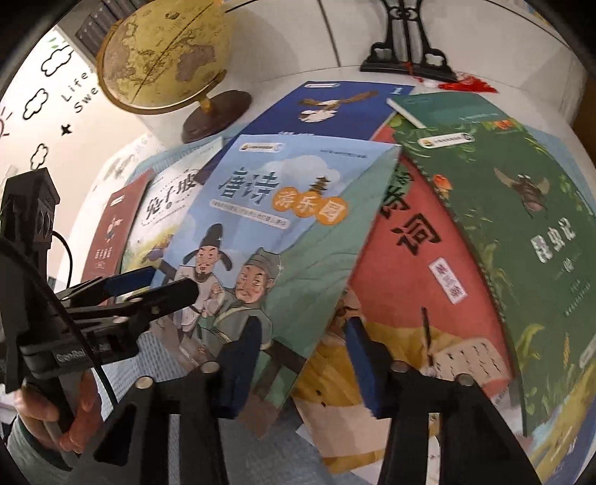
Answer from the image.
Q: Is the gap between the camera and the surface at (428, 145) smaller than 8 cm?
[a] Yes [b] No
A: b
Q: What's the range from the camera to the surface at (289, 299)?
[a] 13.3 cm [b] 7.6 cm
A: a
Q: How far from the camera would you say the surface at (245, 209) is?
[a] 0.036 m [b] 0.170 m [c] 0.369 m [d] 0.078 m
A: b
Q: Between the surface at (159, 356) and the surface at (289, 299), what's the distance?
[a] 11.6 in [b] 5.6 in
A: b
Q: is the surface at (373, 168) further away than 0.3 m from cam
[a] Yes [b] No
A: b
